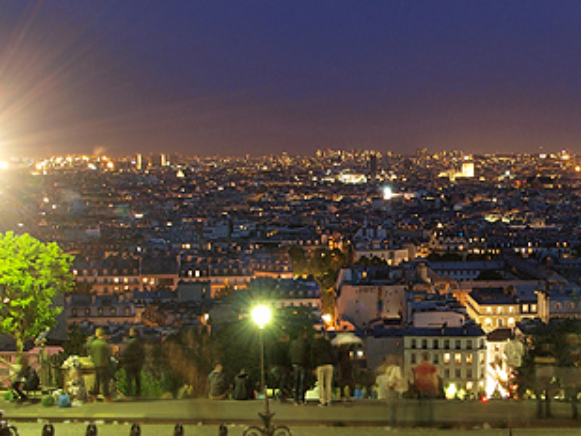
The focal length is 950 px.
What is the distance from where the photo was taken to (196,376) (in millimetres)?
21101

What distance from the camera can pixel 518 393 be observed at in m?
18.4

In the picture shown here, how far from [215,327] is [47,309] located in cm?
1362

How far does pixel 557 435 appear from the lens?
1248 centimetres

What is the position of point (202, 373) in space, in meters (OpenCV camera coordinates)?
(-2.23, 4.00, 24.64)

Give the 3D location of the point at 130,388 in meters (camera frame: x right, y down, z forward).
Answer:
(-3.21, 3.49, 19.74)

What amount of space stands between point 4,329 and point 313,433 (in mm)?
30147

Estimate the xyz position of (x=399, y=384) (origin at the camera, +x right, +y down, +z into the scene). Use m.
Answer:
(1.62, 2.49, 14.02)

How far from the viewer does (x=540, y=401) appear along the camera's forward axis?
13.7 m

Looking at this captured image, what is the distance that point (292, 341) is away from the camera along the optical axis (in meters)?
17.1

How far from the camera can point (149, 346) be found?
897 inches

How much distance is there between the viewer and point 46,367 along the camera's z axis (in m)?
17.7

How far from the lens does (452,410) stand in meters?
14.1

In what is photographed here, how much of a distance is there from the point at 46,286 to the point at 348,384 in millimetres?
26126

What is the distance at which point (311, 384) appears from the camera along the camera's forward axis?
16.6 meters
